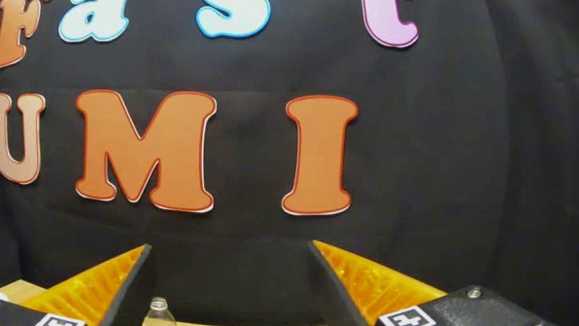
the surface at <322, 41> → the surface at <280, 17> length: 12.1 centimetres
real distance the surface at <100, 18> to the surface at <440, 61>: 91.0 centimetres
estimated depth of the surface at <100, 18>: 59.8 centimetres
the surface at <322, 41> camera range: 68.1 centimetres
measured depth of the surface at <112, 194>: 65.2 centimetres
